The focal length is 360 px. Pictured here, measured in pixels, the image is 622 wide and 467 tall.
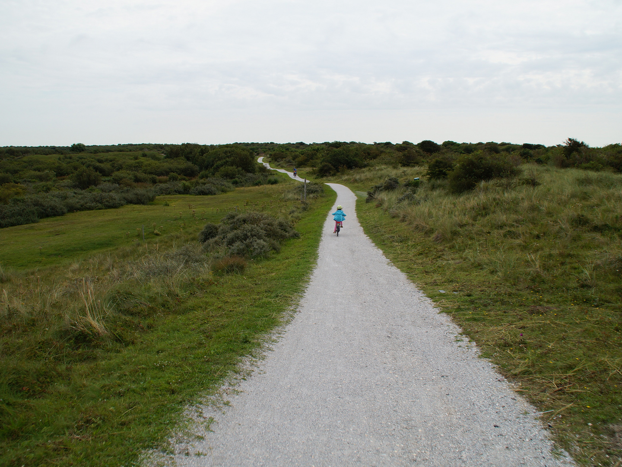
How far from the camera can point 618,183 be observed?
41.7ft

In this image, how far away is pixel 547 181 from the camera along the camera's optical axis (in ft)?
49.1

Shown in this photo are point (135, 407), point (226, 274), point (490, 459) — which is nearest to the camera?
point (490, 459)

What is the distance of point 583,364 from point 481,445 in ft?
6.44

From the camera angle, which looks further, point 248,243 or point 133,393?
point 248,243

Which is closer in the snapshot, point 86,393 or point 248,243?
point 86,393

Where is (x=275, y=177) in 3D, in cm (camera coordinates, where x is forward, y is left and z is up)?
(5835, 575, 907)

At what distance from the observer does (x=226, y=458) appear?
3003 millimetres

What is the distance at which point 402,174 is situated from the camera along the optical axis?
120 feet

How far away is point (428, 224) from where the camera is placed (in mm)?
13442

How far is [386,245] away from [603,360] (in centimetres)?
875

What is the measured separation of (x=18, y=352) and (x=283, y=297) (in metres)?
4.29

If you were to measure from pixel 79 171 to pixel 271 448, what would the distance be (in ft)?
214

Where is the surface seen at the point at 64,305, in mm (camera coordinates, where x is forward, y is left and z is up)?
(6743, 4635, -1343)

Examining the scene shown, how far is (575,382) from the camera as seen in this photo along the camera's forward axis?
383 cm

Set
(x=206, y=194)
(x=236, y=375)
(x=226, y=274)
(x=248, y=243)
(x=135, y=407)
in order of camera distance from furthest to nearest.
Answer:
(x=206, y=194)
(x=248, y=243)
(x=226, y=274)
(x=236, y=375)
(x=135, y=407)

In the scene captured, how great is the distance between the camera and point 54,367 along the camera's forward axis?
14.1 ft

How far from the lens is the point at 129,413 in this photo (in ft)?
11.7

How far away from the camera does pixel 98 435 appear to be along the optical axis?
3.21 m

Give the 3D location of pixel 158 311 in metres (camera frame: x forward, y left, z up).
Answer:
(6.58, 2.80, -1.43)

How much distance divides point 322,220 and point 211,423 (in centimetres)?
1670

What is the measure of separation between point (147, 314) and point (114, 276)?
5.89 m

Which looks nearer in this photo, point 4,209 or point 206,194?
point 4,209
